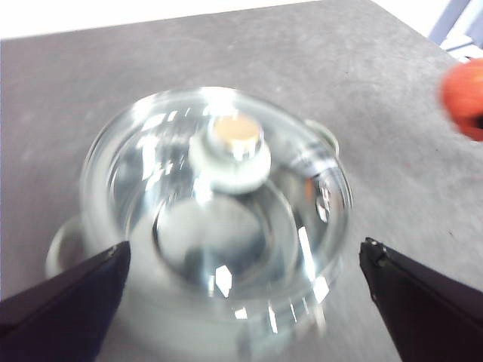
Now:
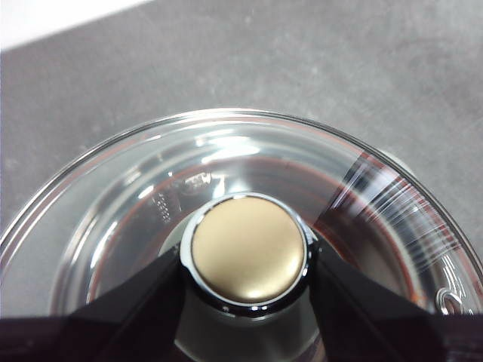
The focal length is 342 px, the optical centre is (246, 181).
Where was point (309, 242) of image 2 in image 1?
moved
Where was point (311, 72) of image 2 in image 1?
[275, 90]
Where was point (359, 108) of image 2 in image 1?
[309, 119]
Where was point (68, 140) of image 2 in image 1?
[77, 108]
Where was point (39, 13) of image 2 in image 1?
[63, 13]
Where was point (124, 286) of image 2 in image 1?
on the gripper
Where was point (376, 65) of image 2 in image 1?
[324, 93]
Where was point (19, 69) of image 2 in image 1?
[39, 52]
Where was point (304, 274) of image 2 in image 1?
moved
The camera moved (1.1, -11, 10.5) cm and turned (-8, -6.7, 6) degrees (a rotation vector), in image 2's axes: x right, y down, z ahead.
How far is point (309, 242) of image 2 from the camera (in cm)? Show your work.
In image 1: it moved, so can't triangulate
Depth ≈ 11.8 cm
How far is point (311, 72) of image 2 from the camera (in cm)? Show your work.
In image 1: (275, 90)
Lens distortion: small
With the camera's turn undone = (275, 90) rotated by (8, 6.7, -6) degrees = (305, 30)
Disparity in y = 30 − 72 = -42 px
Pixels from centre = 30 − 181 = -151 px
Depth = (focal length × move down − pixels from centre × move ahead) ÷ disparity = (342 × (-11) − (-151) × 10.5) ÷ (-42) = (-3762 − (-1585.5)) ÷ (-42) = -2176.5 ÷ (-42) = 51.8 cm
